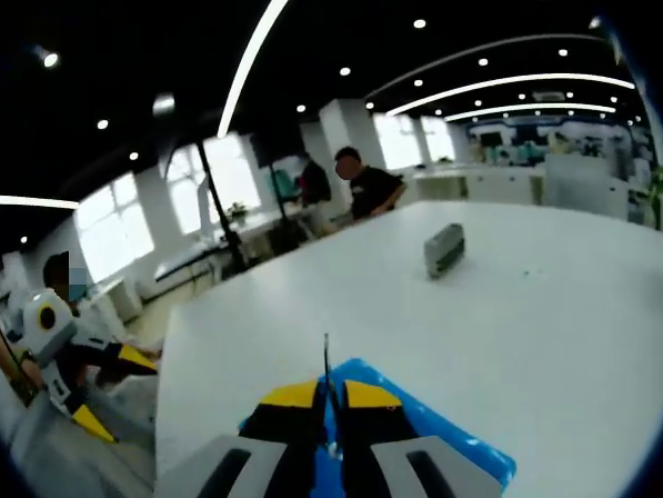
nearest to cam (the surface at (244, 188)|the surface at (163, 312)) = surface at (163, 312)
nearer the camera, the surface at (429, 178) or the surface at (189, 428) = surface at (189, 428)
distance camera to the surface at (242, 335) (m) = 0.37
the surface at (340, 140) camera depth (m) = 3.70
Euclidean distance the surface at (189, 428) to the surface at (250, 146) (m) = 4.59
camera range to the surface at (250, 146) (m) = 3.98
